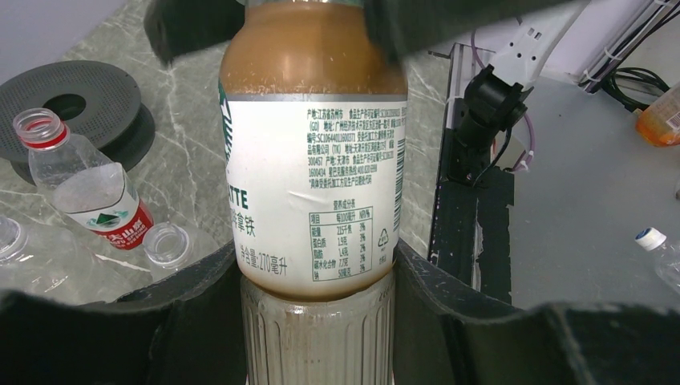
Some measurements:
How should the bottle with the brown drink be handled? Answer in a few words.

Grip its sides firmly, keep upright.

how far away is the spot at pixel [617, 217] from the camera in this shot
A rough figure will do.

56 cm.

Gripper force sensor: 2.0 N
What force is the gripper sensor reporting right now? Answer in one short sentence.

The gripper force sensor reads 2.0 N.

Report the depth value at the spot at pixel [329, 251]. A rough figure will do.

9 cm.

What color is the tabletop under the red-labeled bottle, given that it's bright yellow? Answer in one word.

Gray, not yellow.

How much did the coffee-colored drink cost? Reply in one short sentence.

I can't tell its price from the photo.

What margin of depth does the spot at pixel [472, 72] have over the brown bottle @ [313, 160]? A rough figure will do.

65 cm.

